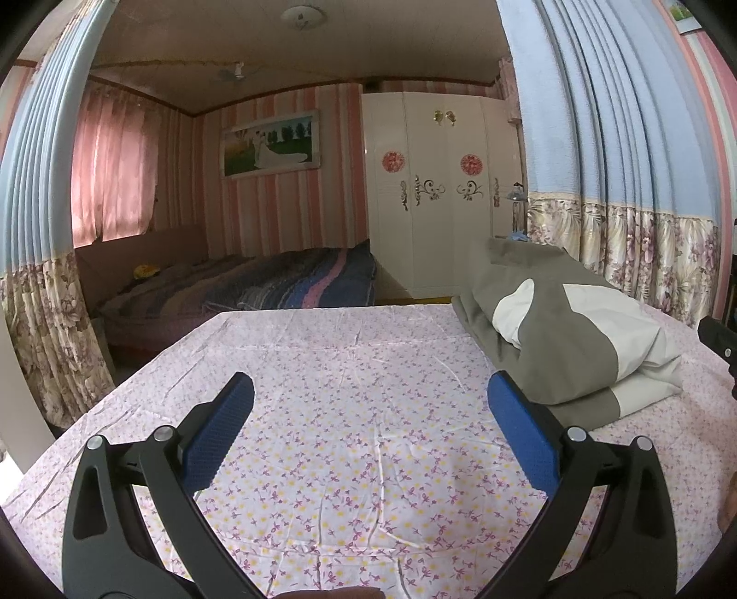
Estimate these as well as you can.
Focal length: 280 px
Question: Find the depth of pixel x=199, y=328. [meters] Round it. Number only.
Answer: 0.5

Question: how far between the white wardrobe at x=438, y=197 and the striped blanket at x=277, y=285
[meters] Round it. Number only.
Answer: 1.7

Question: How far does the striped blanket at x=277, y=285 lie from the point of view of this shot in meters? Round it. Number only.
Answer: 1.6

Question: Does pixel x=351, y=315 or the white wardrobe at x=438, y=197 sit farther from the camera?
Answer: white wardrobe at x=438, y=197

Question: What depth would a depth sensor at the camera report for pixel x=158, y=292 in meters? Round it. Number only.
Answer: 1.7

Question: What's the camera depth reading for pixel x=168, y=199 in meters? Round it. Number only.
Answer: 2.6

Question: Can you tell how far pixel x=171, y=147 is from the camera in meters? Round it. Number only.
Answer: 2.5

